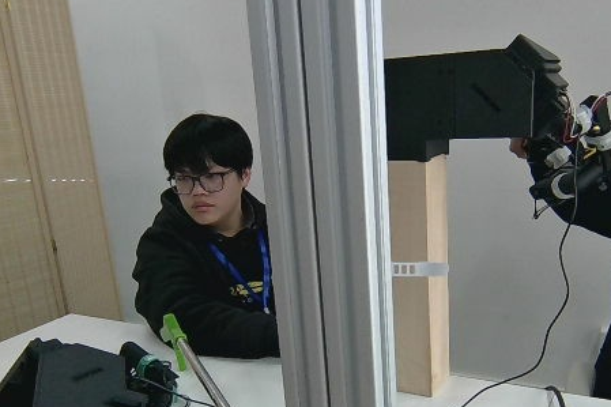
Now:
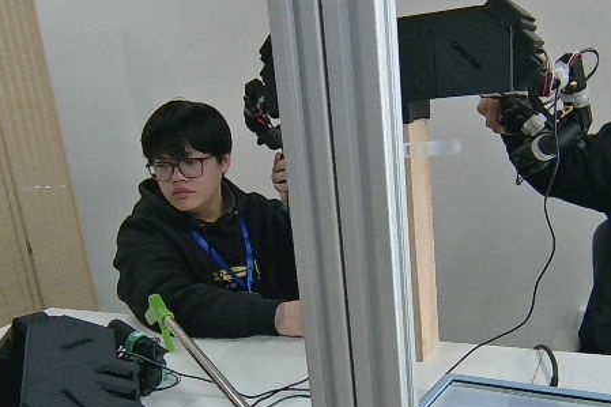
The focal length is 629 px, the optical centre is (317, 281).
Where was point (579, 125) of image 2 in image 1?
[601, 167]
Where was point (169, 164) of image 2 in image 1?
[190, 177]
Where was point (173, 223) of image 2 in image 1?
[192, 237]
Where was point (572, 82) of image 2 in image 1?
[595, 127]
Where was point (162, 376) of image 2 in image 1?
[172, 399]
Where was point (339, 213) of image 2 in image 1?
[326, 329]
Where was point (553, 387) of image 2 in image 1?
out of view
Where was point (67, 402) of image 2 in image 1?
out of view
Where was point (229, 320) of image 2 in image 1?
[242, 341]
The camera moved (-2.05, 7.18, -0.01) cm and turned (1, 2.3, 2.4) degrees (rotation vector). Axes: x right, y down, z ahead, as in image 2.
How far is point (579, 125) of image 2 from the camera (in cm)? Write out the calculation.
In image 1: (601, 167)
Lens distortion: small
With the camera's turn undone = (601, 167) rotated by (-1, -2.3, -2.4) degrees = (566, 169)
Shift in y = 169 - 125 = 44 px
Pixels from centre = 169 - 281 = -112 px
Depth = (focal length · move down - pixels from centre · move ahead) / shift = (629 · 7.18 - (-112) · (-0.01)) / 44 = (4516.22 - 1.12) / 44 = 4515.1 / 44 = 102.6 cm
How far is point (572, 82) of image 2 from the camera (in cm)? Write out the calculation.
In image 1: (595, 127)
Lens distortion: small
With the camera's turn undone = (595, 127) rotated by (-1, -2.3, -2.4) degrees = (558, 130)
Shift in y = 130 - 82 = 48 px
Pixels from centre = 130 - 281 = -151 px
Depth = (focal length · move down - pixels from centre · move ahead) / shift = (629 · 7.18 - (-151) · (-0.01)) / 48 = (4516.22 - 1.51) / 48 = 4514.71 / 48 = 94.1 cm
